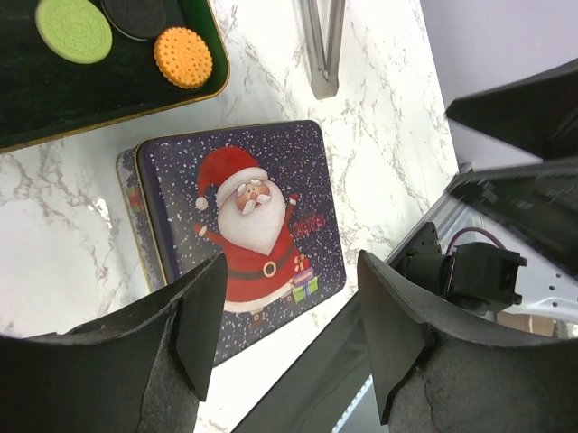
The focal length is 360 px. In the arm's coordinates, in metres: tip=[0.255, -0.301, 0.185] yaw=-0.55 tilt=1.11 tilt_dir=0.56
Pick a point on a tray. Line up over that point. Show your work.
Tray: pixel (55, 98)
Where the gripper would land: (178, 253)
Gap right in the image: about -0.066 m
Gap up in the image: about 0.105 m
Image right, in the arm's axes = (cos(yaw), sin(yaw)) = (cos(-0.55), sin(-0.55)) = (0.853, -0.523)
Image up, in the arm's axes = (-sin(yaw), cos(yaw)) = (0.523, 0.853)
Move = gap right * image right + gap up * image up = -0.066 * (0.853, -0.523) + 0.105 * (0.523, 0.853) = (-0.001, 0.124) m
Target = tip + move = (0.255, -0.301) + (-0.001, 0.124) = (0.254, -0.177) m
Length of the move = sqrt((-0.001)^2 + 0.124^2) = 0.124 m
Lined up before moving (within 0.02 m)? 0.124 >= 0.02, so no
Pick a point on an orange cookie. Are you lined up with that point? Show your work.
Orange cookie: pixel (183, 59)
Where the gripper would land: (178, 253)
Gap right in the image: about 0.019 m
Gap up in the image: about 0.155 m
Image right, in the arm's axes = (cos(yaw), sin(yaw)) = (cos(-0.55), sin(-0.55)) = (0.853, -0.523)
Image up, in the arm's axes = (-sin(yaw), cos(yaw)) = (0.523, 0.853)
Move = gap right * image right + gap up * image up = 0.019 * (0.853, -0.523) + 0.155 * (0.523, 0.853) = (0.097, 0.122) m
Target = tip + move = (0.255, -0.301) + (0.097, 0.122) = (0.352, -0.179) m
Length of the move = sqrt(0.097^2 + 0.122^2) = 0.156 m
Lined up (within 0.02 m)? 0.156 >= 0.02, so no
